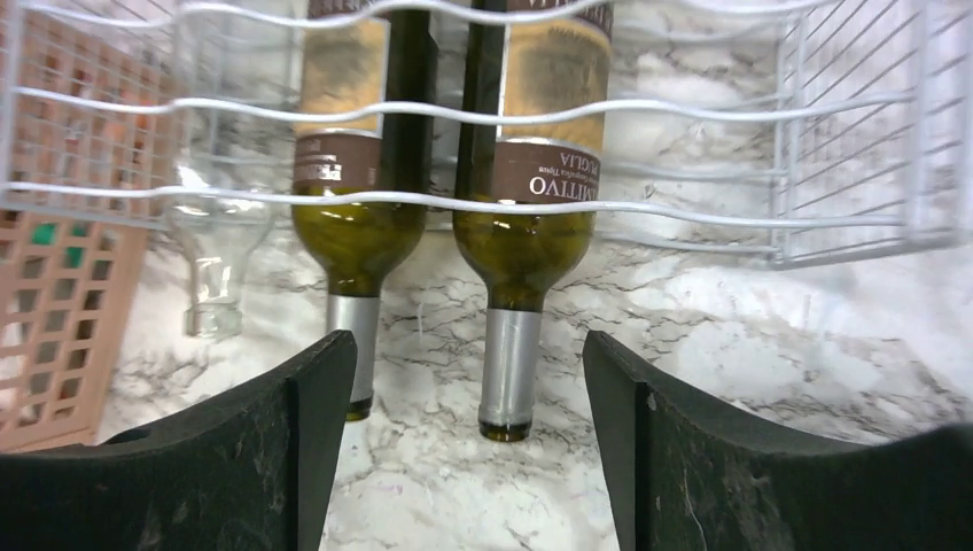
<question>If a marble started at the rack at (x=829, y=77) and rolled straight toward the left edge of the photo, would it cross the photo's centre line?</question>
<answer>Yes.</answer>
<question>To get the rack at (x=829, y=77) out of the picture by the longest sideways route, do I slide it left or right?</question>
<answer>Left.</answer>
